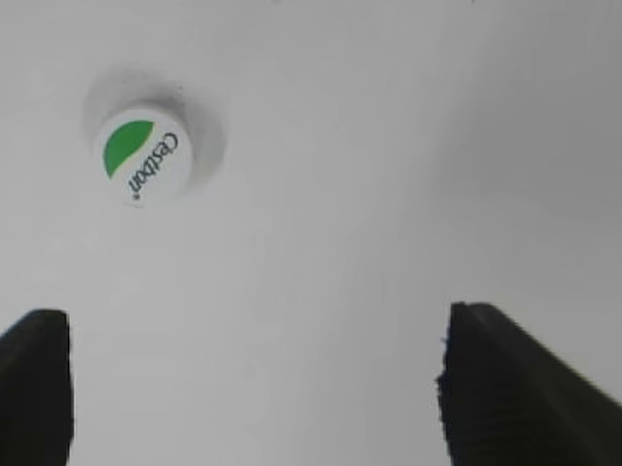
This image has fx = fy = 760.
measured depth of point (445, 465): 11.1 in
which nearer point (486, 260) vs the cap seen at (145, 158): The cap seen at (145, 158)
point (479, 196) to the cap seen at (145, 158) straight line: 4.4 in
point (405, 340) z distance from camera: 10.5 in
point (486, 260) → point (243, 401) length: 3.8 in
more remote of point (243, 401) and point (62, 394): Point (243, 401)
point (128, 378) range from camera: 10.1 in
sensor-to-point (479, 196) distance: 10.1 in
